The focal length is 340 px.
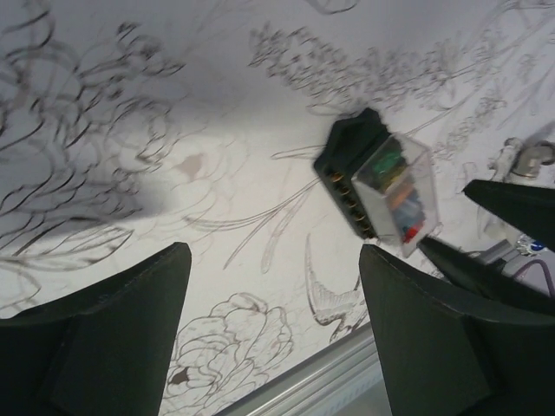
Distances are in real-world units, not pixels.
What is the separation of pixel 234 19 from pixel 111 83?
0.182 ft

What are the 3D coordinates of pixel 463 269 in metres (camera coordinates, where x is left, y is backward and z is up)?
(-0.086, -0.156, -0.028)

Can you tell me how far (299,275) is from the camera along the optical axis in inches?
9.92

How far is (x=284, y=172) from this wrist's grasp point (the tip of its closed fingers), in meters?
0.060

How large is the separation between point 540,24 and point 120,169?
0.341 m

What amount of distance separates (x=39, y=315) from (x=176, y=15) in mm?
110

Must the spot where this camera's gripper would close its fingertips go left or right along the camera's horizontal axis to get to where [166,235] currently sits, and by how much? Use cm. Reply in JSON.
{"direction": "left", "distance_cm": 4.9}

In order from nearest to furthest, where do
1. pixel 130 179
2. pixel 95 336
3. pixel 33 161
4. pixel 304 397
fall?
pixel 95 336
pixel 33 161
pixel 130 179
pixel 304 397

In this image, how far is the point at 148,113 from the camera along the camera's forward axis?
137 mm

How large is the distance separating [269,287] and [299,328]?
0.074m

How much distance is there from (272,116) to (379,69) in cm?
7.6

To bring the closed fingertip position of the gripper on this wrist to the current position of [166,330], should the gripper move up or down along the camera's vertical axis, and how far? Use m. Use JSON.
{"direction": "down", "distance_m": 0.024}

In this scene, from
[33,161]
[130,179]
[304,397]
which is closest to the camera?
[33,161]

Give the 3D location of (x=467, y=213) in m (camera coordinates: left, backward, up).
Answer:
(-0.216, -0.385, -0.005)

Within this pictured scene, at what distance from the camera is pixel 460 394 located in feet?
0.232

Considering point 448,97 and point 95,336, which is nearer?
point 95,336

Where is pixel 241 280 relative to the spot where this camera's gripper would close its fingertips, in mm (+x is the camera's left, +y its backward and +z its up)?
(17, -68, -28)

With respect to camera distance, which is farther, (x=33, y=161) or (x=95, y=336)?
(x=33, y=161)

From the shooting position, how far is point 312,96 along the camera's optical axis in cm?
18.0

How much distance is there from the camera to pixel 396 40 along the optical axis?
0.194 metres

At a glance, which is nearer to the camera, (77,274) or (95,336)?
(95,336)

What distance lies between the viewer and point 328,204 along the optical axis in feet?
0.756

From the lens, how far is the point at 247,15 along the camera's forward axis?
0.140 metres

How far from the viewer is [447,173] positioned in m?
0.310

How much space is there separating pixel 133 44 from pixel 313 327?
0.260 meters

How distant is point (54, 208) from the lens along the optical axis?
0.134 m

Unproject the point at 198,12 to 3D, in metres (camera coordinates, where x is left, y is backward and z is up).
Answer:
(0.031, -0.129, 0.075)
